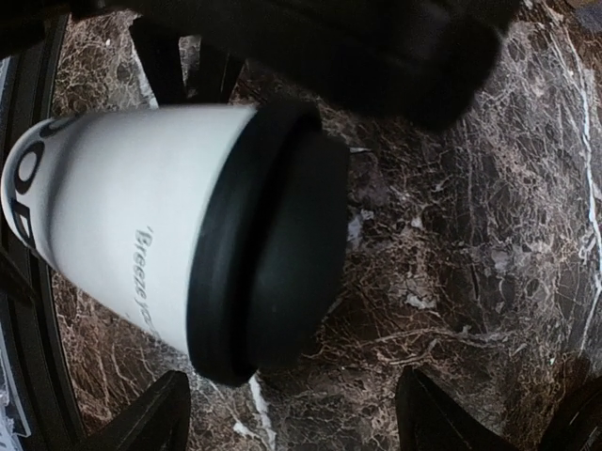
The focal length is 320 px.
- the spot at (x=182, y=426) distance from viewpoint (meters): 0.085
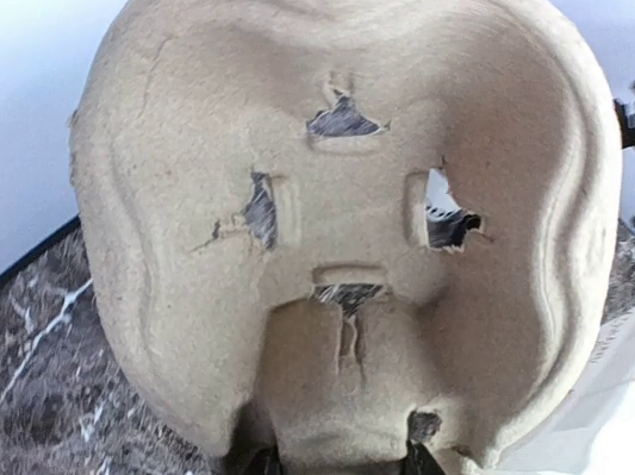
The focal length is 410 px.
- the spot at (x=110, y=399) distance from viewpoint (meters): 0.397
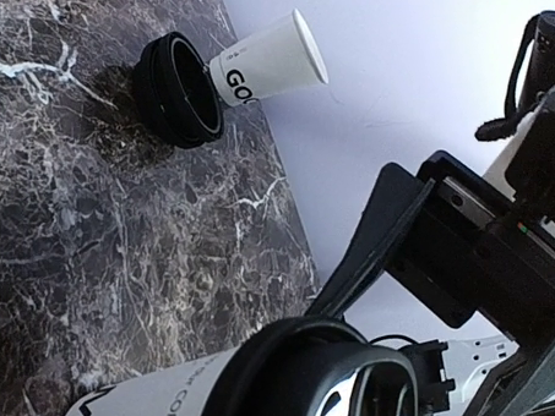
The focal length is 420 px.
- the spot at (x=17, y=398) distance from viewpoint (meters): 0.131
